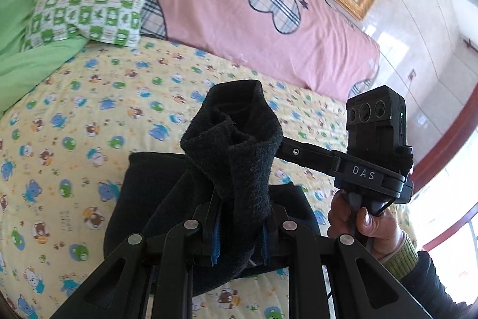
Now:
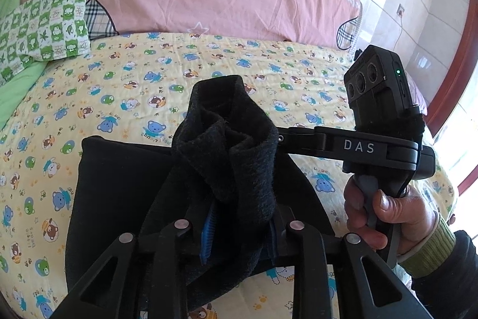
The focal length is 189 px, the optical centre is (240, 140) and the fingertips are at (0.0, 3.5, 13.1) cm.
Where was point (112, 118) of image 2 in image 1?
[163, 127]
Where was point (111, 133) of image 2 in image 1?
[162, 142]
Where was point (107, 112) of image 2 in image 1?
[158, 119]
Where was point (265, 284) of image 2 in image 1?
[274, 279]
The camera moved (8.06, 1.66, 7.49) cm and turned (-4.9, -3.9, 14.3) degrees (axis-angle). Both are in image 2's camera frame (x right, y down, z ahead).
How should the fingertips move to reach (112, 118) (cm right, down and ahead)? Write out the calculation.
Match in image 1: (163, 127)
Lens distortion: too large to triangulate
Depth by eye ≈ 24.4 cm
Right of the camera ≈ -20.0 cm
Down from the camera ≈ -3.5 cm
Offset = (right, down, depth) − fingertips = (-20.0, -3.5, 24.4) − (0.0, 3.5, 13.1) = (-20.0, -7.0, 11.3) cm
Between the fingers? no
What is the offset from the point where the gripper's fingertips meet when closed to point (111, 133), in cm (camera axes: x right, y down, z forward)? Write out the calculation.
Match in image 1: (162, 142)
Lens distortion: too large to triangulate
Depth by eye ≈ 22.8 cm
Right of the camera ≈ -18.8 cm
Down from the camera ≈ -1.1 cm
Offset = (right, down, depth) − fingertips = (-18.8, -1.1, 22.8) − (0.0, 3.5, 13.1) = (-18.8, -4.6, 9.7) cm
Between the fingers? no
